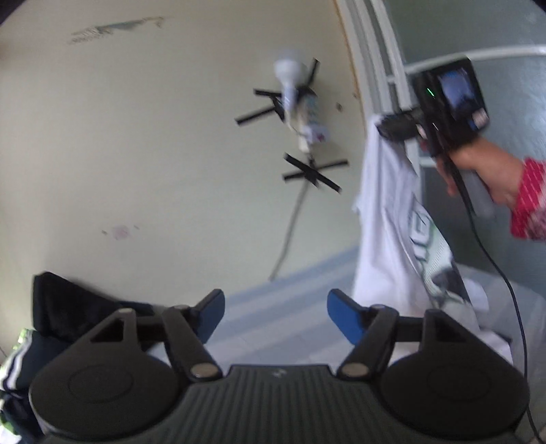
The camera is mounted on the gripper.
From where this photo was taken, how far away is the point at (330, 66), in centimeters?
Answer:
67.0
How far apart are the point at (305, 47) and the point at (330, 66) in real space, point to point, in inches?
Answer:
3.9
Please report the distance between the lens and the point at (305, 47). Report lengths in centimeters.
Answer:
62.2
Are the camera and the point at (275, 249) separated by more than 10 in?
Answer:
yep
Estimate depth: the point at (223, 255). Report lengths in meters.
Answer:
0.614
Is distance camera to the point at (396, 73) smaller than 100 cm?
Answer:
yep
